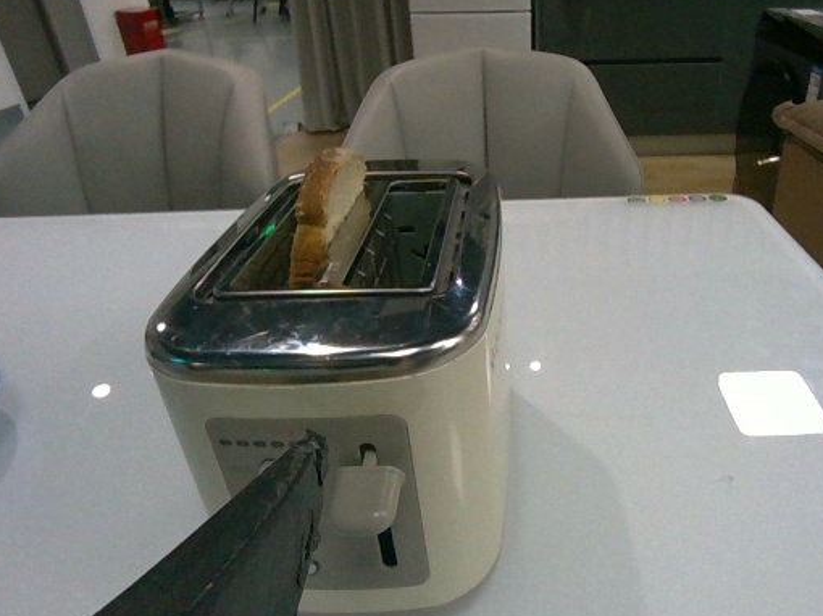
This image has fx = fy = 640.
required lateral move for the bread: left
gripper advance to level with the toaster: 13 cm
sideways offset of the toaster from fingertips: 6 cm to the left
